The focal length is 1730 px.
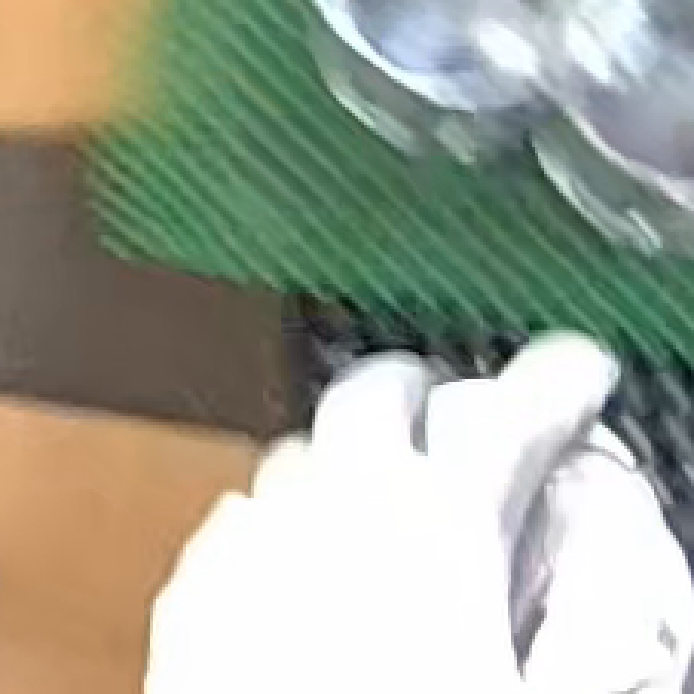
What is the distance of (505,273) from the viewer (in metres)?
0.676

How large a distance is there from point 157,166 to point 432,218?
0.112 metres

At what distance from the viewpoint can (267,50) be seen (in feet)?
2.247

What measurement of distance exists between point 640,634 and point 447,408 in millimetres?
74

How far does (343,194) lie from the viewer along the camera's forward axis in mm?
680

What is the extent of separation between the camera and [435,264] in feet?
2.222

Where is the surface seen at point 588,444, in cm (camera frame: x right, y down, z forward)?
(6.0, 2.4, 43.1)

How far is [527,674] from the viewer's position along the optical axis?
42.0cm

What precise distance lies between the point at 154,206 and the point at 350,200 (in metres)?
0.079

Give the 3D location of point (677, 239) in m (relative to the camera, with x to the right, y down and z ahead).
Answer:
(0.127, -0.041, 0.662)

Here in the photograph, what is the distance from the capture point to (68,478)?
1247 millimetres

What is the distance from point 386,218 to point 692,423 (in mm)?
166

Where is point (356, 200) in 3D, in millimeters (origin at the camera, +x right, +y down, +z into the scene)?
(4, -58, 679)

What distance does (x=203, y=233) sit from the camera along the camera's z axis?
2.257ft

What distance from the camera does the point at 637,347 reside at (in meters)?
0.712

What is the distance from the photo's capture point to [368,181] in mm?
679
